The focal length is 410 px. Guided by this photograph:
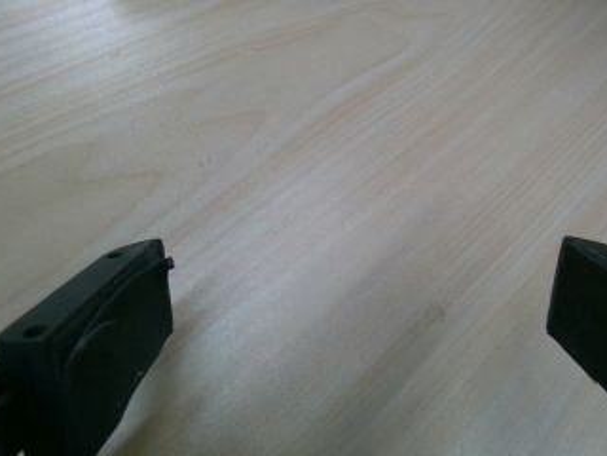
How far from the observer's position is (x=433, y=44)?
172mm

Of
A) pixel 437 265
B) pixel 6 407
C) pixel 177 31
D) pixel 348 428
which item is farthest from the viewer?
pixel 177 31

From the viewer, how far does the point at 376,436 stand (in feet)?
0.350

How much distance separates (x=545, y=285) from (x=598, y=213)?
41 millimetres

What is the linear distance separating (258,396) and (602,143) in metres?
0.162

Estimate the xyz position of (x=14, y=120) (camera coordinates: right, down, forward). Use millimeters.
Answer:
(-91, -34, 133)

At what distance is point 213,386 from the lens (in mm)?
107

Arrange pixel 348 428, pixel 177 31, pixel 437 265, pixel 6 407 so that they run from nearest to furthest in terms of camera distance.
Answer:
pixel 6 407
pixel 348 428
pixel 437 265
pixel 177 31

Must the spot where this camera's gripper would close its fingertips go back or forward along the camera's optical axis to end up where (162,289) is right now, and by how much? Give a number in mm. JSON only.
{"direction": "back", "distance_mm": 25}

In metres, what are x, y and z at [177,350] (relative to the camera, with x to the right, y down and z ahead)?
(-0.033, 0.032, 0.110)

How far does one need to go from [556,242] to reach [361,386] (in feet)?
0.280

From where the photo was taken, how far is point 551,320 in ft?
0.297

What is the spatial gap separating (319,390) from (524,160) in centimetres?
11.3

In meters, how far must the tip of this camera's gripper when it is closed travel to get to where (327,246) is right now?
0.016

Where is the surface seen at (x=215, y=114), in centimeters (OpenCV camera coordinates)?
(-3.0, -3.9, 14.3)

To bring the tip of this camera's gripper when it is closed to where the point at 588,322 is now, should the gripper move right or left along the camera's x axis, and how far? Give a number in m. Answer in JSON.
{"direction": "right", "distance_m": 0.043}

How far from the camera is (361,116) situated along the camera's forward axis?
0.151 metres

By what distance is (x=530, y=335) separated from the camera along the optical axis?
12.3 centimetres

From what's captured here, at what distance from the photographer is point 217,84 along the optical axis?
14.9cm

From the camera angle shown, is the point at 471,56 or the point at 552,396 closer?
the point at 552,396

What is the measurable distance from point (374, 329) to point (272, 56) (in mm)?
108

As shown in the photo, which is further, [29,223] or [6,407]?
[29,223]

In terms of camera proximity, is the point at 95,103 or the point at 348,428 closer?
the point at 348,428

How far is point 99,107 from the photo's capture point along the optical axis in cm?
13.9

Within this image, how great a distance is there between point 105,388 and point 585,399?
0.416 ft

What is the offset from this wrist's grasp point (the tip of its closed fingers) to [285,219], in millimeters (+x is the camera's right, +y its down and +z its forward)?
(-19, -10, 17)

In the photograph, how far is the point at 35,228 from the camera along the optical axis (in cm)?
11.9
